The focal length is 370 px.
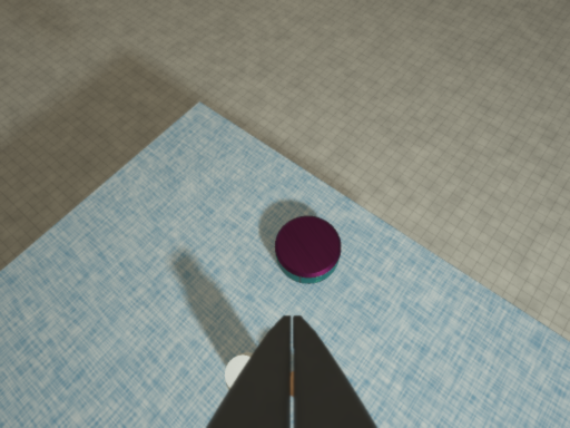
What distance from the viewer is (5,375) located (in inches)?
17.41

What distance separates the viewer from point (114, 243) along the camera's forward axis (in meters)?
0.52

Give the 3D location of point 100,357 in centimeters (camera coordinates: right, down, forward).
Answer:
(-22.4, 17.4, 44.7)

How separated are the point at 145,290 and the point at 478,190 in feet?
3.94

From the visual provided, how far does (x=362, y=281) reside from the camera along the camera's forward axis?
475mm

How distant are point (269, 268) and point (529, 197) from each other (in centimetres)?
117.6

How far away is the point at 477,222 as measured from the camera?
4.065 ft

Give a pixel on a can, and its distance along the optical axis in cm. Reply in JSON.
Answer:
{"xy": [307, 249], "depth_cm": 46.1}

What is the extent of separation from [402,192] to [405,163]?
0.415 feet

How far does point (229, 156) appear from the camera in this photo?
574 millimetres

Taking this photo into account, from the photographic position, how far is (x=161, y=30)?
1.76m

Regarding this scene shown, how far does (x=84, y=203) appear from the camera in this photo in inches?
21.52

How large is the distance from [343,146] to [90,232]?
1052mm

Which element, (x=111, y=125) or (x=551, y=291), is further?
(x=111, y=125)

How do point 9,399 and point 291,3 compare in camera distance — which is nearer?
point 9,399

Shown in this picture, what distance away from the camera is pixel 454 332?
0.44 meters

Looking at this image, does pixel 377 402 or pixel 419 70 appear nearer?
pixel 377 402

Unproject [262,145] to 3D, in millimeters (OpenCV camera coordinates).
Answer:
(-36, -108, 581)
